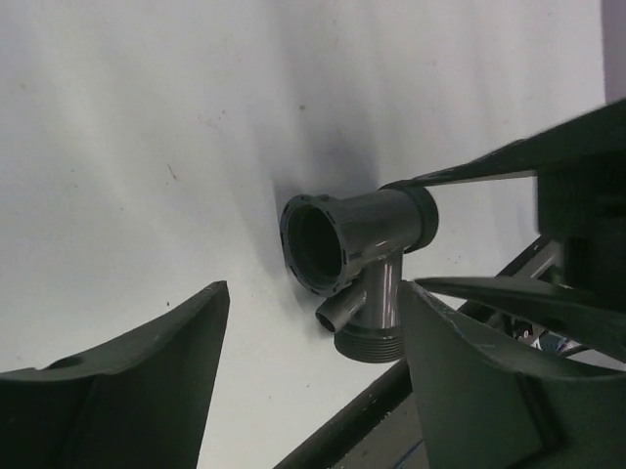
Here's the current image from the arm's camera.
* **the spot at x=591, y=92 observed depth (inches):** 21.1
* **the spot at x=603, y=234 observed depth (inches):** 7.2
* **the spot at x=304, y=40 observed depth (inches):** 10.7
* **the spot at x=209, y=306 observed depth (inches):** 4.8
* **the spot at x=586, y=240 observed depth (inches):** 7.7
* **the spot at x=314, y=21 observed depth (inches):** 10.8
